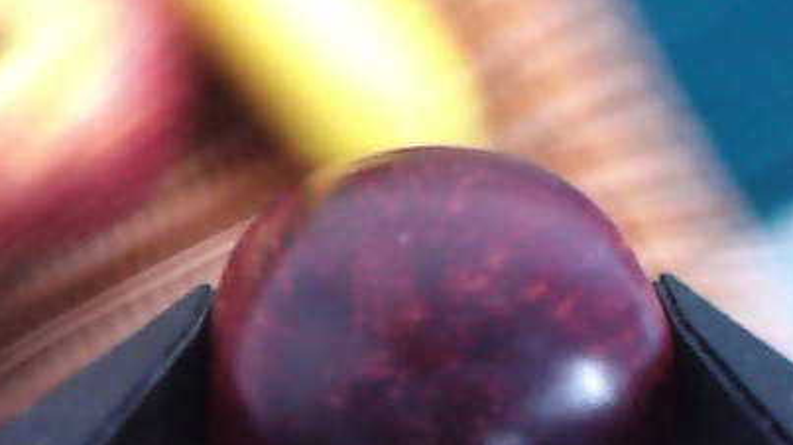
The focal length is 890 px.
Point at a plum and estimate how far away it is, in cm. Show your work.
Location: (439, 357)
Edge pixels: (213, 354), (671, 354)
Apparent span = 671 - 213 = 458 px
Physical span: about 5.4 cm
Depth = focal length * physical span / apparent span = 890 * 5.4 / 458 = 10.5 cm
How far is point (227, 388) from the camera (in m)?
0.11
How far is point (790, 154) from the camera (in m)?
0.27
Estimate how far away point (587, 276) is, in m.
0.11
